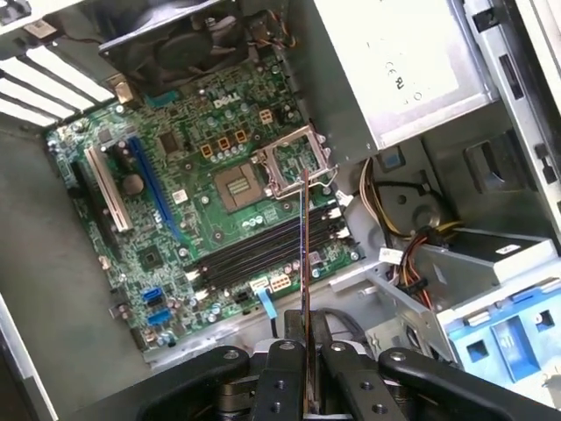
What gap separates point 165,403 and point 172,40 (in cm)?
22.3

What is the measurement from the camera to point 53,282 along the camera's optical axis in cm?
27.7

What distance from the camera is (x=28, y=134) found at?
0.33 meters

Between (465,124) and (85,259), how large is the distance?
360 mm

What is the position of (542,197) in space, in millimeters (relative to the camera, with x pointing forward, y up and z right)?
(208, 10, 158)

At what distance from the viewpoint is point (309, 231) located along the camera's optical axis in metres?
0.35

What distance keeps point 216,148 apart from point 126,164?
0.09 m

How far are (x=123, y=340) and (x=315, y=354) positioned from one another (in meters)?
0.28

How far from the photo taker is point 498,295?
0.21 metres

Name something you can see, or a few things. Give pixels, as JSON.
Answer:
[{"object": "ram", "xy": [305, 262]}]

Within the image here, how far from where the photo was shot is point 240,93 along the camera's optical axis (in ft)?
1.14

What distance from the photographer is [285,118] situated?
1.143 feet

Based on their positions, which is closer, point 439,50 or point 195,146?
point 439,50

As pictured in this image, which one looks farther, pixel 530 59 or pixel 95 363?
pixel 95 363

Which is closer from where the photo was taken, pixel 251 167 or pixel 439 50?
pixel 439 50

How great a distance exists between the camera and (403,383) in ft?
0.33

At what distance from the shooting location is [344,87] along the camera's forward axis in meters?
0.22

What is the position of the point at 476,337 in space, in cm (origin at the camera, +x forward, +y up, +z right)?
(20.1, -7.2, 11.5)
